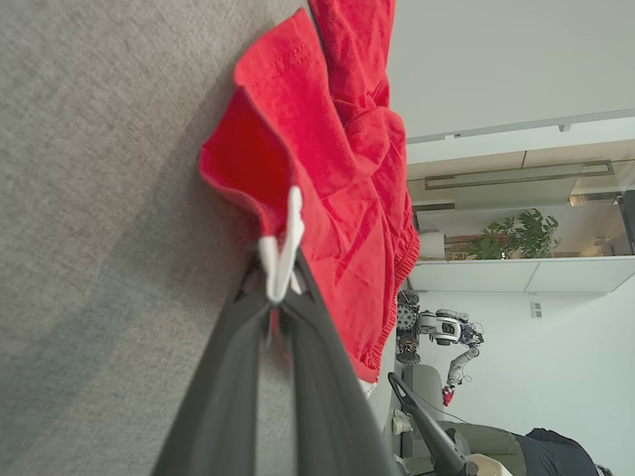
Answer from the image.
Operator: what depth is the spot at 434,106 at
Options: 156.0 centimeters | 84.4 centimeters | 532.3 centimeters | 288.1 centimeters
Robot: 84.4 centimeters
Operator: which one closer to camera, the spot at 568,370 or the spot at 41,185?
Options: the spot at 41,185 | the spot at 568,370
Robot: the spot at 41,185
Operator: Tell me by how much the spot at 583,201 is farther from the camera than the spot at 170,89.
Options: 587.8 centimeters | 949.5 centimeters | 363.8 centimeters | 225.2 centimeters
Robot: 363.8 centimeters
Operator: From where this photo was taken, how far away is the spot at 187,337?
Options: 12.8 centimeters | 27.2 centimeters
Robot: 12.8 centimeters
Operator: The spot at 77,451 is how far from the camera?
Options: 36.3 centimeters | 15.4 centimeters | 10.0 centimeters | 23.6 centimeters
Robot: 10.0 centimeters
